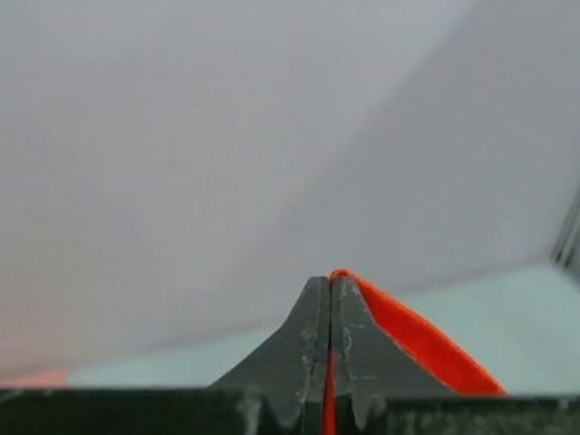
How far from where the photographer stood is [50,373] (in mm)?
768

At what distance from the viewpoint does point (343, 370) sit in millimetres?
87

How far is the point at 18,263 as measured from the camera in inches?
27.29

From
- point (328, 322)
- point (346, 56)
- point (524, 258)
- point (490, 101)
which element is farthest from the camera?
point (524, 258)

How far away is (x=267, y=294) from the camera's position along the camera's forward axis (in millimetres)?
867

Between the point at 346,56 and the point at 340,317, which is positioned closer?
the point at 340,317

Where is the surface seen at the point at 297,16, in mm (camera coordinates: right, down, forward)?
(9, -220, 635)

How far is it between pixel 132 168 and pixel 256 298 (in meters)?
0.291

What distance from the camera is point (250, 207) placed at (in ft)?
2.501

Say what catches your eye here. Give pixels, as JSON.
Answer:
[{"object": "orange cloth", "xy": [430, 338]}]

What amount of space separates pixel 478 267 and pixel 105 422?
40.31 inches

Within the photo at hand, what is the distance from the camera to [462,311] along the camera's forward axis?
35.44 inches

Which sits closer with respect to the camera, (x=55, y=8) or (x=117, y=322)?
(x=55, y=8)

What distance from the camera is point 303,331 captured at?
106mm

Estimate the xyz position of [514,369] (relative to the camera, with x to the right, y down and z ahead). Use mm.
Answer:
(326, 221, 810)

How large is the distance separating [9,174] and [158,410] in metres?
0.660

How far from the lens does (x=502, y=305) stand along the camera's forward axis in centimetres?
91.5

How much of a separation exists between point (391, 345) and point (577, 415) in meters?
0.065
